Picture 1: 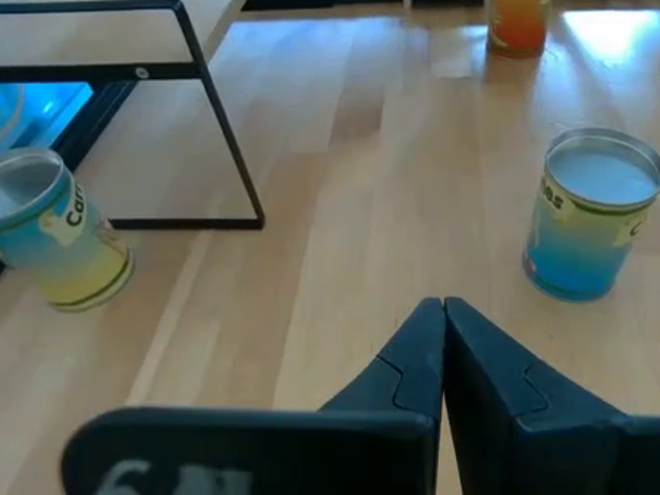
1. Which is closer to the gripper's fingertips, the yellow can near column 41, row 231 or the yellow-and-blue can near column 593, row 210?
Pretty sure it's the yellow-and-blue can.
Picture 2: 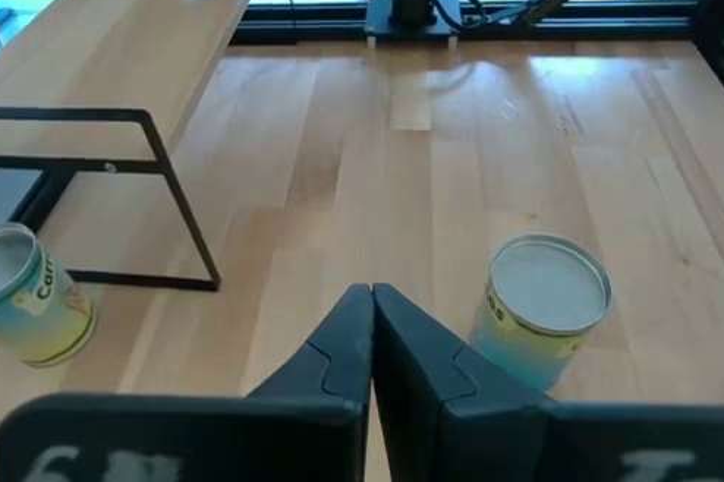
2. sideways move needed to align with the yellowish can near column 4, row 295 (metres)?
Should be 0.218 meters to the left.
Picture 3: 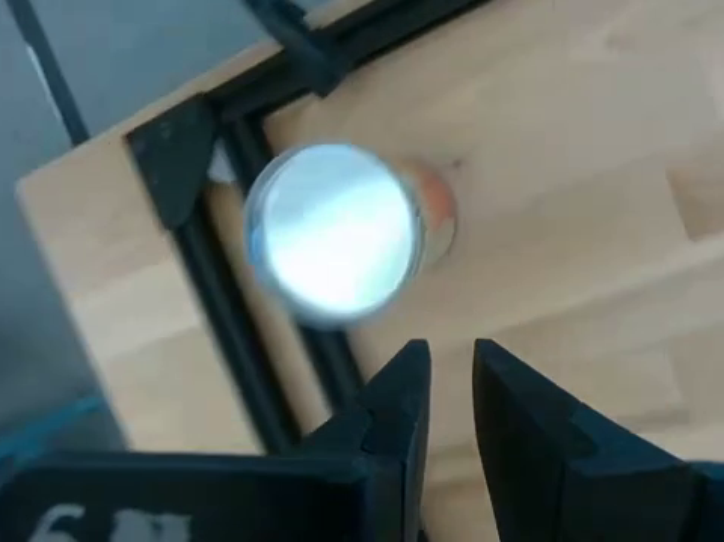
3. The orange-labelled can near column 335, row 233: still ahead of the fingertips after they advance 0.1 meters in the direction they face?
no
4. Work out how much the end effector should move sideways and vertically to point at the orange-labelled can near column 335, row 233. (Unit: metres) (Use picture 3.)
Shift 0.035 meters to the left and 0.009 meters up.
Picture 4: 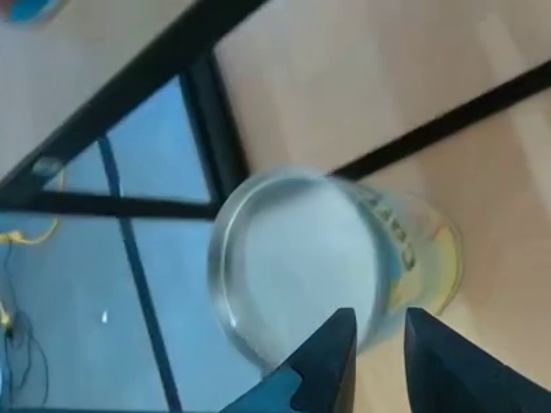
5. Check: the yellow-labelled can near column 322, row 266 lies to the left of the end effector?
yes
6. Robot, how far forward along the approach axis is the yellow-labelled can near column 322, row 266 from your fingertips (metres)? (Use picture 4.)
0.030 meters or so.
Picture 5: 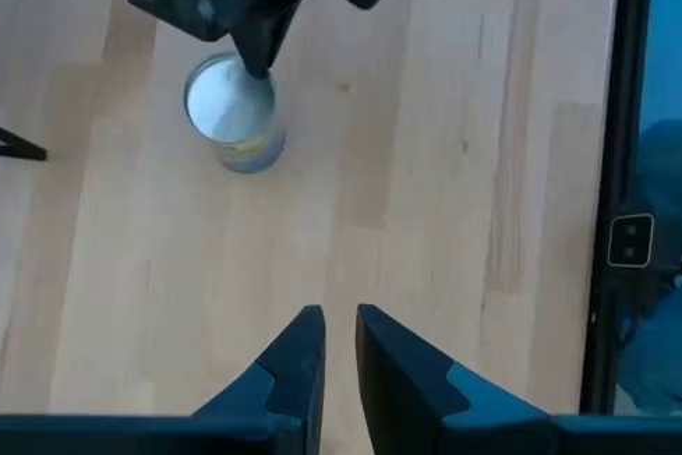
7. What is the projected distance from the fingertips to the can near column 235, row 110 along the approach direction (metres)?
I'd say 0.235 meters.
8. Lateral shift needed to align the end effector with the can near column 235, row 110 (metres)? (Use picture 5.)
0.053 meters to the left to line up with the can near column 235, row 110.
